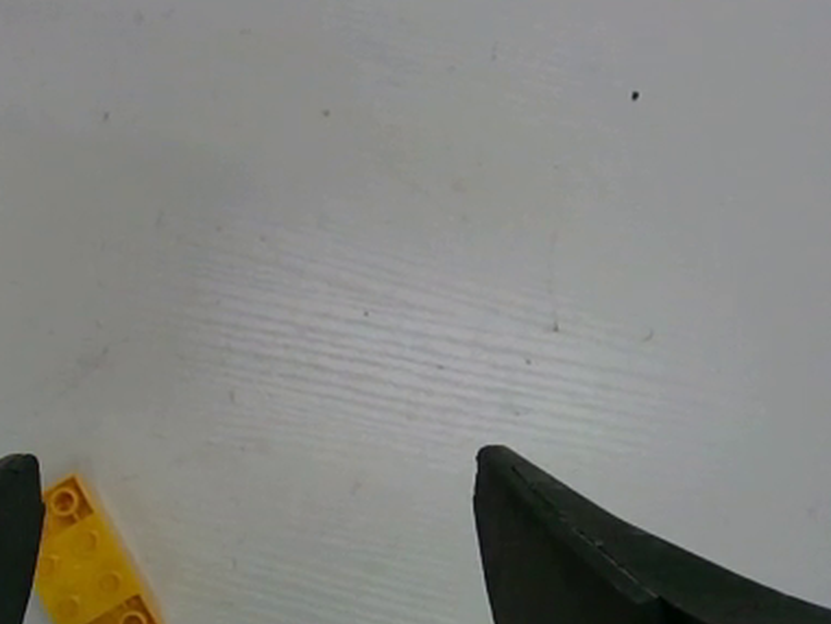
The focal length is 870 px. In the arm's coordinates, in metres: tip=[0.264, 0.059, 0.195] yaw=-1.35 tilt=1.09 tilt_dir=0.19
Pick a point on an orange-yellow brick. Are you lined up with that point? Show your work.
Orange-yellow brick: pixel (101, 607)
Going straight down, the gripper lands at: (253, 511)
Offset right in the picture ≈ -0.052 m
Offset up in the picture ≈ -0.032 m
Picture right, in the arm's axes = (cos(yaw), sin(yaw)) = (cos(-1.35), sin(-1.35)) = (0.219, -0.976)
Picture up, in the arm's axes = (-sin(yaw), cos(yaw)) = (0.976, 0.219)
Move = offset right × picture right + offset up × picture up = -0.052 × (0.219, -0.976) + (-0.032) × (0.976, 0.219) = (-0.043, 0.044) m
New position = tip + move = (0.264, 0.059) + (-0.043, 0.044) = (0.221, 0.103) m
Length of the move = √((-0.043)² + 0.044²) = 0.062 m
Lined up (within 0.02 m)? 0.062 ≥ 0.02, so no
